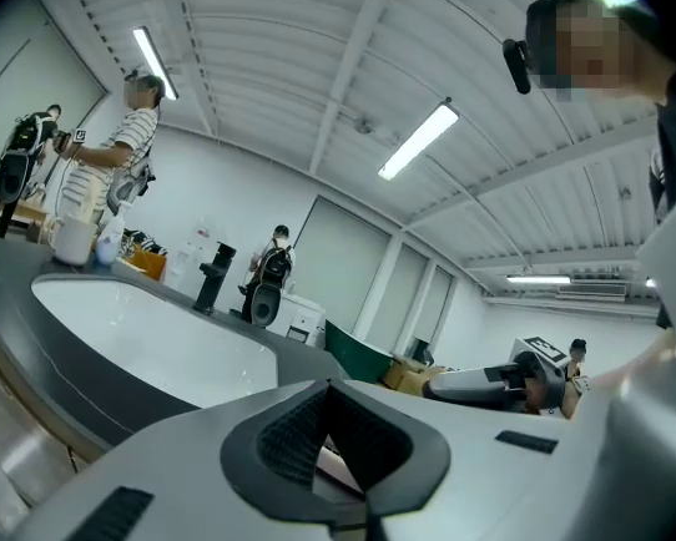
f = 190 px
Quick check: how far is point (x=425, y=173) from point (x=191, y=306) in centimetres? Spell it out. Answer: Two hundred eighty-one centimetres.
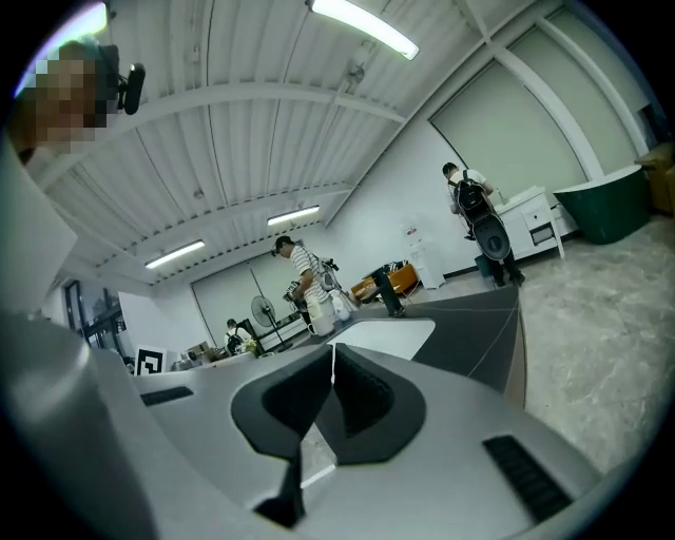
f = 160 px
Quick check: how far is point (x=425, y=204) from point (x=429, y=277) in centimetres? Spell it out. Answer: One hundred twenty-nine centimetres.
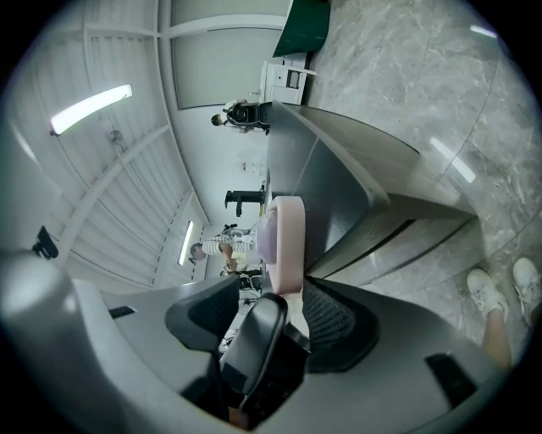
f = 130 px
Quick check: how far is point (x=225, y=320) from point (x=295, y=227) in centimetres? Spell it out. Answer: Nine centimetres.
